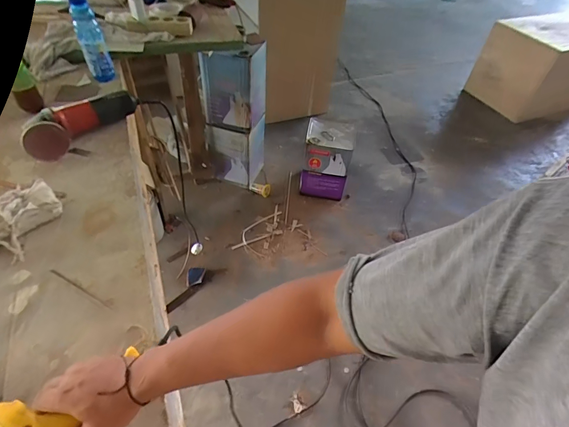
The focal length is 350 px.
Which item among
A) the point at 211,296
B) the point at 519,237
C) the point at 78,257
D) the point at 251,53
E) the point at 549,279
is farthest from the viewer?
the point at 251,53

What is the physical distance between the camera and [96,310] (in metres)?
0.550

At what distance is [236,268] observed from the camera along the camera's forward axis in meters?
1.563

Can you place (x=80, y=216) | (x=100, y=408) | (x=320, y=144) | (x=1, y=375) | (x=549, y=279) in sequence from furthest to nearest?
(x=320, y=144) → (x=80, y=216) → (x=1, y=375) → (x=100, y=408) → (x=549, y=279)

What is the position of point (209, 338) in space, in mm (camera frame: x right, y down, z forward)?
(-79, 130, 367)

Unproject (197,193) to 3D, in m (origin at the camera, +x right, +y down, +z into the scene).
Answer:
(-0.477, -0.111, 1.929)

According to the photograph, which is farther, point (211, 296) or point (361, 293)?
point (211, 296)

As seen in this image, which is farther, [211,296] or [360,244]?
[360,244]

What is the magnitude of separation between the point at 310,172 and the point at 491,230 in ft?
5.127

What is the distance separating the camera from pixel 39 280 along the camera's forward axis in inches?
22.85

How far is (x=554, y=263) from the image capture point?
200mm

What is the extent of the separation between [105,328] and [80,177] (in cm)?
37.6

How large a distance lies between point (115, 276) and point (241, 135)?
3.941 feet

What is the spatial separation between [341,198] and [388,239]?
36.8cm

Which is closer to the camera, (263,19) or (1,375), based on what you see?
(1,375)

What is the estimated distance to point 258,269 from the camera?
157.4 cm

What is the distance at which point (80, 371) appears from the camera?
1.298 feet

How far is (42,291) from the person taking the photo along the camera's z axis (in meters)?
0.569

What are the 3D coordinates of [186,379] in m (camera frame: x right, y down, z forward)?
(-0.104, 0.175, 0.371)

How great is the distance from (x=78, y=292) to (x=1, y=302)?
0.114 m

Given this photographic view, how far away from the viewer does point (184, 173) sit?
6.187 feet

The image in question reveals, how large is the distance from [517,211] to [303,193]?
1.658 m

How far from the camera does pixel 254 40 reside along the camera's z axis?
64.58 inches
